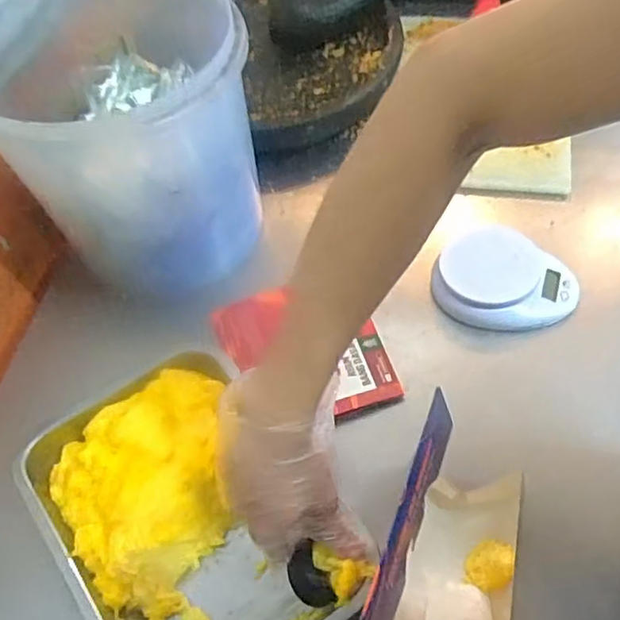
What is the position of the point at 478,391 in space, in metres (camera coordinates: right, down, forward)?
(0.173, 0.084, 0.607)

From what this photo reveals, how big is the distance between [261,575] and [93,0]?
1.980ft

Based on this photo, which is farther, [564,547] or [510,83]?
[564,547]

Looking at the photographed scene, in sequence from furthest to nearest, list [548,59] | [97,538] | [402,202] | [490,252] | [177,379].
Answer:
[490,252] > [177,379] > [97,538] > [402,202] > [548,59]

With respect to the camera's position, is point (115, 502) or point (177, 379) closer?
point (115, 502)

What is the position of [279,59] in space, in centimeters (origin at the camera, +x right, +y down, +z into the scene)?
(-3.6, -33.6, 90.3)

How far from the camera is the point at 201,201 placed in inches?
25.80

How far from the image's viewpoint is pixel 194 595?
1.661 ft

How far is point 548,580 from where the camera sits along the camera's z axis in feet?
1.662

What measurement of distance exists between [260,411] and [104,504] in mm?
210

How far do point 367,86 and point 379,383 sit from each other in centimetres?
40.9

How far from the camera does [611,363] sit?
23.63 inches

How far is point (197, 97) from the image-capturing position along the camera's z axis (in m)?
0.558

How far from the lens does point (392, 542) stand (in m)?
0.365

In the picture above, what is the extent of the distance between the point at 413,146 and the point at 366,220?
4.9 cm

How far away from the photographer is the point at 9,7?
672 mm

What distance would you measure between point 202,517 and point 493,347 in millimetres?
339

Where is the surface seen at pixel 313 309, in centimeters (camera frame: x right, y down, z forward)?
(0.3, 0.1, 37.7)

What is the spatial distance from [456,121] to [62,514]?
444 millimetres

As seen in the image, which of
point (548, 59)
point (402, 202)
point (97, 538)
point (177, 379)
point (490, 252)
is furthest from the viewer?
point (490, 252)

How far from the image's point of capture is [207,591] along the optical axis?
50.8 cm

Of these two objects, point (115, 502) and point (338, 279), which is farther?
point (115, 502)

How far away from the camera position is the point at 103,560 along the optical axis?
1.606ft
